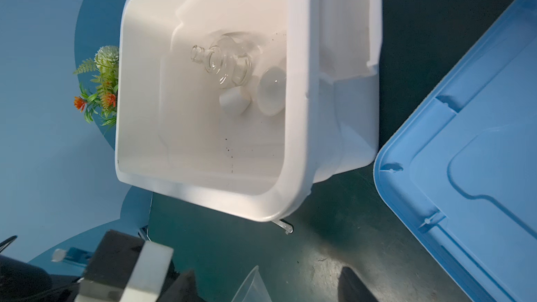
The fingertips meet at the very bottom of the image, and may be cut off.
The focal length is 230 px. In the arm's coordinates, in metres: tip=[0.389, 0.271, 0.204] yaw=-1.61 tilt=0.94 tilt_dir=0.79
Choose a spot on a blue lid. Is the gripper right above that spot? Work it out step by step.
Blue lid: pixel (484, 166)
Going straight down, the gripper lands at: (398, 219)
Gap right in the image: about 0.066 m
Gap up in the image: about 0.047 m
Image right, in the arm's axes = (cos(yaw), sin(yaw)) = (cos(-1.61), sin(-1.61)) = (-0.039, -0.999)
Image up, in the arm's axes = (-sin(yaw), cos(yaw)) = (0.999, -0.039)
Move = gap right * image right + gap up * image up = 0.066 * (-0.039, -0.999) + 0.047 * (0.999, -0.039) = (0.044, -0.068) m
Target = tip + move = (0.389, 0.271) + (0.044, -0.068) = (0.433, 0.203) m
Length of the move = sqrt(0.044^2 + (-0.068)^2) = 0.081 m
Lined up (within 0.02 m)? 0.081 >= 0.02, so no
